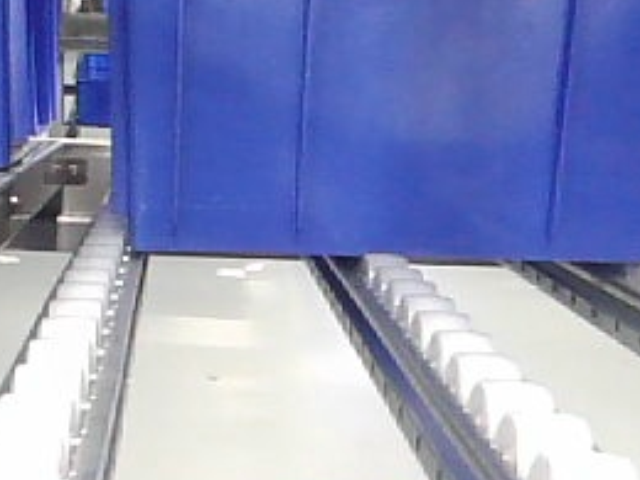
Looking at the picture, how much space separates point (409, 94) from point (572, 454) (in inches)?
13.10

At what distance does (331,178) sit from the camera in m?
0.686

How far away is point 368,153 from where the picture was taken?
0.682 metres

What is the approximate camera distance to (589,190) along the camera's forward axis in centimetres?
69.7

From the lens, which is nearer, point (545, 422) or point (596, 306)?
point (545, 422)

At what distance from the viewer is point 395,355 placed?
54.2 centimetres

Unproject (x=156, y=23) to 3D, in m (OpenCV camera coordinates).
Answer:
(-0.087, -0.116, 0.657)

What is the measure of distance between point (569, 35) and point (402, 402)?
0.833ft

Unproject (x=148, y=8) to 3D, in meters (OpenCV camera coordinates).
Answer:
(-0.091, -0.123, 0.656)

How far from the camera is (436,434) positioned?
448 mm

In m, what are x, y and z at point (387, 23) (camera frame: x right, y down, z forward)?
(0.035, -0.114, 0.660)

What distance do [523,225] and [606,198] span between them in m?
0.047

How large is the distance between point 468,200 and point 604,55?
0.102 m

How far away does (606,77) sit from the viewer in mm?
677

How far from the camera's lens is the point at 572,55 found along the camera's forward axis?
67.2 cm

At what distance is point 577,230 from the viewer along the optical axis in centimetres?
70.2

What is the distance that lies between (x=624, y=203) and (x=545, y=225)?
0.044 meters

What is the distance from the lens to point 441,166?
68.8cm

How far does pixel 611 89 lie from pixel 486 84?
67 millimetres
